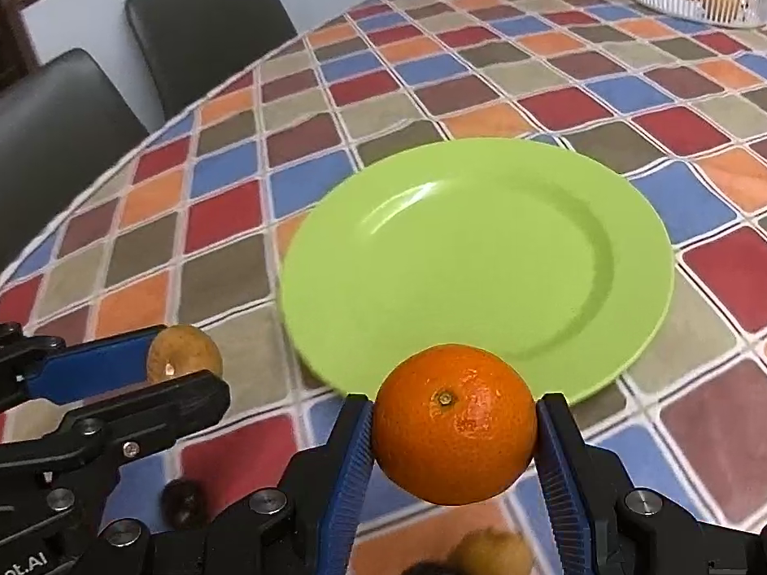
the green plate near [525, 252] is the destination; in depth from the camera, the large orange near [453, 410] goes farther
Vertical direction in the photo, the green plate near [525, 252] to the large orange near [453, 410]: down.
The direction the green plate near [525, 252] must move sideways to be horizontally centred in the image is left.
